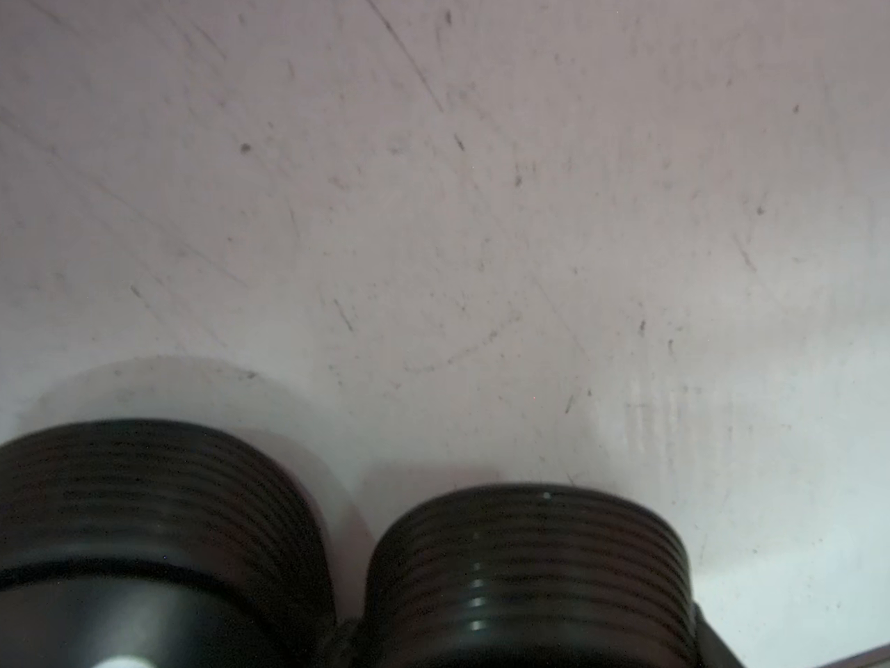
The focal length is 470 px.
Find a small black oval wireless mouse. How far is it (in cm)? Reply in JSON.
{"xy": [529, 625], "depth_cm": 7.1}
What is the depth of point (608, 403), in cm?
10.7
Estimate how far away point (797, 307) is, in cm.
11.0
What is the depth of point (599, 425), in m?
0.109
